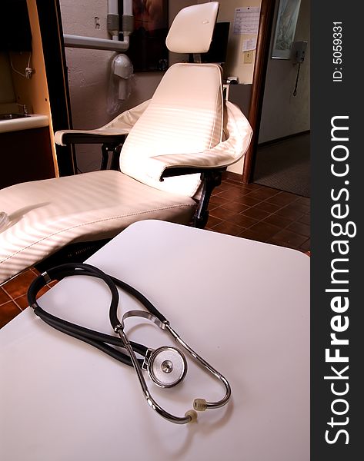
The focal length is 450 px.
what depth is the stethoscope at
It's about 21.0 in away.
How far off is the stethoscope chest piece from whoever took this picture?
20.9 in.
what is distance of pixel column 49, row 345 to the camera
Somewhere near 21.9 in.
